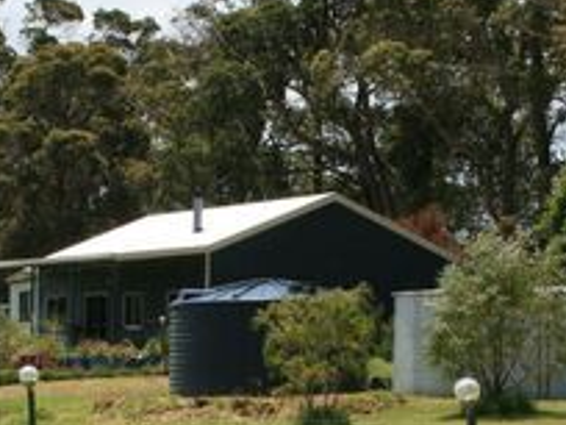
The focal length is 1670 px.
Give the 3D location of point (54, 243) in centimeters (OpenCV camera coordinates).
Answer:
(-957, 128, 6993)

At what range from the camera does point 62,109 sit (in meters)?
72.1

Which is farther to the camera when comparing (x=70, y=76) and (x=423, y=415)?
(x=70, y=76)

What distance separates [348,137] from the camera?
62347mm

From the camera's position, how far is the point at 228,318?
33.7m

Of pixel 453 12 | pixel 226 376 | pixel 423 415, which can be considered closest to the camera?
pixel 423 415

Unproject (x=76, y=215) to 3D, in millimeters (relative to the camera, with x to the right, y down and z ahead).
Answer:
(-8715, 124, 70528)

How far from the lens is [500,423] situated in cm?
2578

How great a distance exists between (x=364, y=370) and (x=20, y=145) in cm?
4265

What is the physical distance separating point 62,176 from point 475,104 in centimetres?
2101

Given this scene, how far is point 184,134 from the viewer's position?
2454 inches

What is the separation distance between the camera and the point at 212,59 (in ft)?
201

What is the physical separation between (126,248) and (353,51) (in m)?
13.0

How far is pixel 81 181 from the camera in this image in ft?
229

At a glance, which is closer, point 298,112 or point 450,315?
point 450,315

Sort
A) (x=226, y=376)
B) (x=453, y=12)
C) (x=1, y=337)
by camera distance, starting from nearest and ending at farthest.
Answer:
(x=226, y=376) < (x=1, y=337) < (x=453, y=12)

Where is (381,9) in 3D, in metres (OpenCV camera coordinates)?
(3.23, -6.63, 54.98)

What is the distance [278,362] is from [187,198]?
34.8 m

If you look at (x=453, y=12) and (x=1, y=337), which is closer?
(x=1, y=337)

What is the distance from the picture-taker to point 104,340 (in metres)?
50.0

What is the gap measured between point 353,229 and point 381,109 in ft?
43.5

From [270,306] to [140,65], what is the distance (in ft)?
140

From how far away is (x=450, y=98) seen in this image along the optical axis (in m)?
55.2
